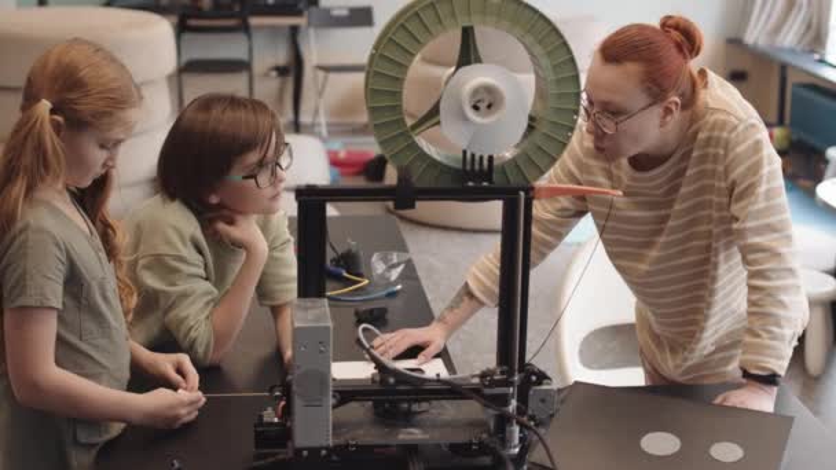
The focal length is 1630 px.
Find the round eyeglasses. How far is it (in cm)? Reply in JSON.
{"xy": [607, 117], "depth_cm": 298.3}
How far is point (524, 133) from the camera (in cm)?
272.7
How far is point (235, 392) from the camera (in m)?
3.062
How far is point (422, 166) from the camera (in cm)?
273.8
